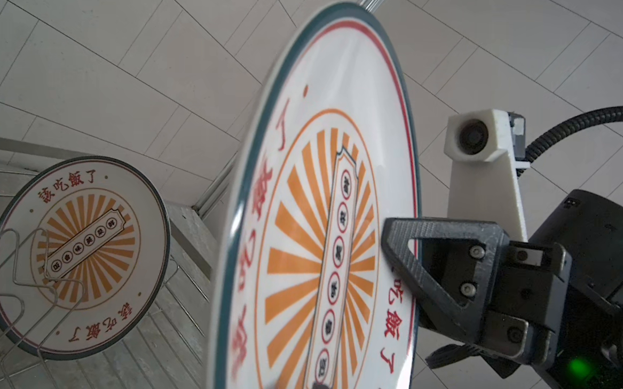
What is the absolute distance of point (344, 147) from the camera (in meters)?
0.147

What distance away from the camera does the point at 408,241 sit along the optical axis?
20.1cm

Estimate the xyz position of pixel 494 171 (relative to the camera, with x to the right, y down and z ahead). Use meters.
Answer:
(0.120, -0.014, 0.254)

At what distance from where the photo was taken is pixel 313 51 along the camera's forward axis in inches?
4.11

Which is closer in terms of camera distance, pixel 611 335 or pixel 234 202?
pixel 234 202

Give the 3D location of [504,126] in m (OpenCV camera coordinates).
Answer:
(0.123, -0.041, 0.249)

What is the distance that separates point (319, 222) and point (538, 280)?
6.15 inches

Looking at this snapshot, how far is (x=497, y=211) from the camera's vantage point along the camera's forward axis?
25.4 cm

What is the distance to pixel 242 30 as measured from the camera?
663 mm

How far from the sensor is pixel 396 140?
0.190 m

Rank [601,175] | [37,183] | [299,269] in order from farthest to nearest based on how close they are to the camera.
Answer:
[601,175] > [37,183] > [299,269]

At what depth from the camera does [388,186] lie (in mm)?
195

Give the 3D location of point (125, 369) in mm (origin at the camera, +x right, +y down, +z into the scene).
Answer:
(-212, 185, 384)

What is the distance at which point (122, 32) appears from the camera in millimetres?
508

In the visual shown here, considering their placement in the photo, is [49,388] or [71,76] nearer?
[49,388]

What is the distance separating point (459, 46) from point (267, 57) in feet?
1.314

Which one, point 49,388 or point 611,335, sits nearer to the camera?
point 611,335

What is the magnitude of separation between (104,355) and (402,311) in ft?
1.133

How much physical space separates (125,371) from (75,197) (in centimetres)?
19.2

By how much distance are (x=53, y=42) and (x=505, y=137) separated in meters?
0.541

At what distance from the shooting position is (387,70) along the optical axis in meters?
0.163

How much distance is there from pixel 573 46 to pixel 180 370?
837 mm

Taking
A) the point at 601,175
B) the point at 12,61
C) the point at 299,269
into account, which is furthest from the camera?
the point at 601,175
